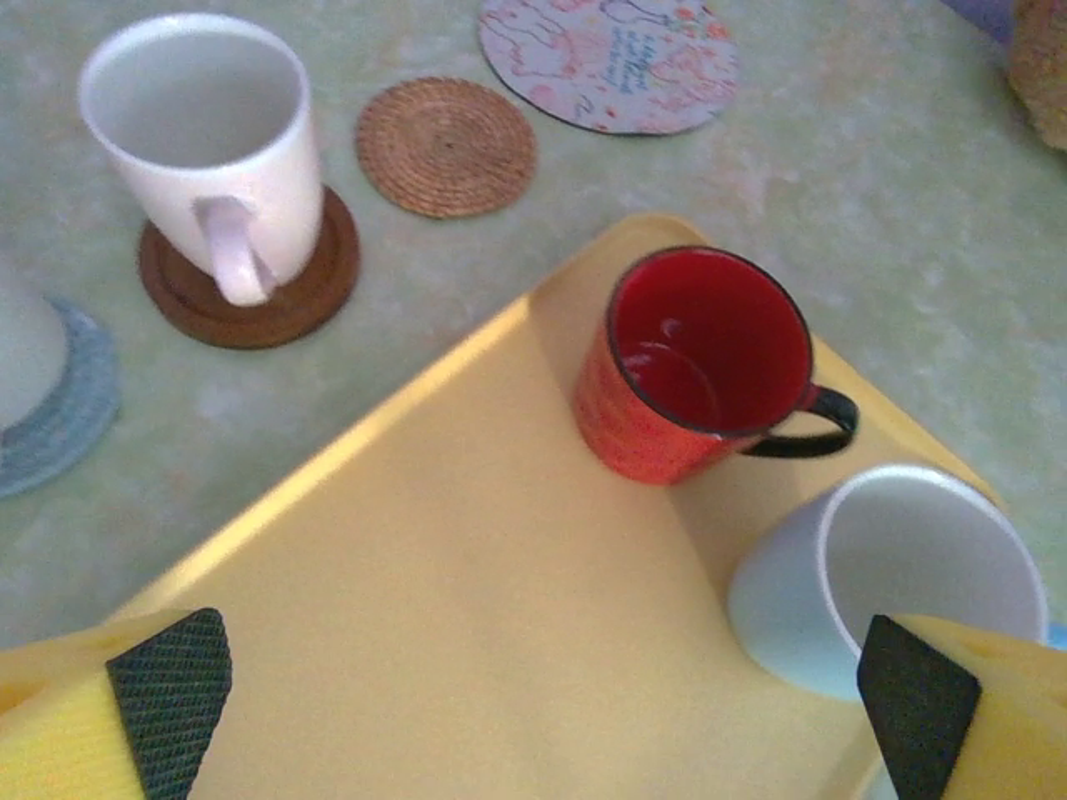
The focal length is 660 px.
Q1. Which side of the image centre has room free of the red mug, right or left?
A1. Left

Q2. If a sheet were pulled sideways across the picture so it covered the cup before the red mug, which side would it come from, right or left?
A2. Left

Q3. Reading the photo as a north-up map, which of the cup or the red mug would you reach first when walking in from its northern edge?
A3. The cup

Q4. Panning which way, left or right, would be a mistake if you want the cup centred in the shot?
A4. Right

